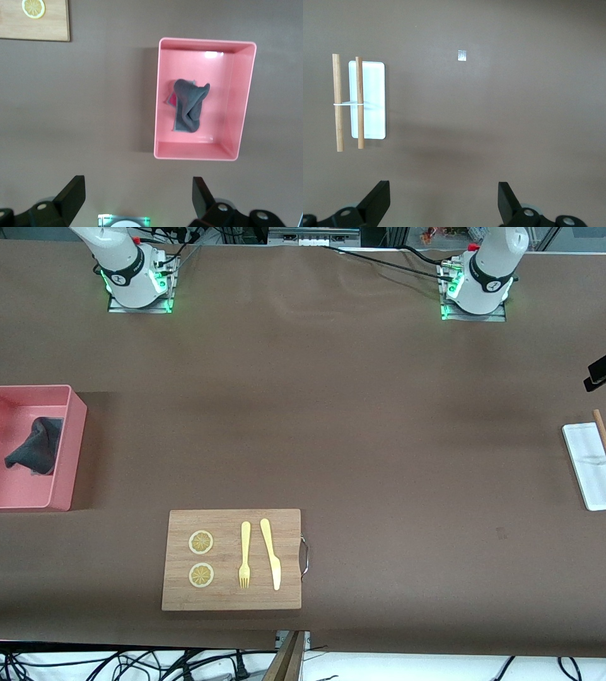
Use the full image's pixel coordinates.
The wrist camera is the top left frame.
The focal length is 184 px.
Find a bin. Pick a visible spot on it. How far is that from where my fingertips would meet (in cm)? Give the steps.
Where the fingertips would meet: pixel (140, 180), depth ≈ 16.4 cm
Bin: pixel (241, 94), depth ≈ 50.8 cm
Ahead = object depth − fingertip depth = 50.8 − 16.4 = 34.4 cm
Right of the fingertips ≈ 25.9 cm
Down from the fingertips ≈ -11.4 cm
Total distance = √(ahead² + right² + down²) = √(34.4² + 25.9² + (-11.4)²) = 44.5 cm
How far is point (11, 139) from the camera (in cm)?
60.2
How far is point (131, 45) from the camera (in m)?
0.54
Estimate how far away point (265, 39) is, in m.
0.54
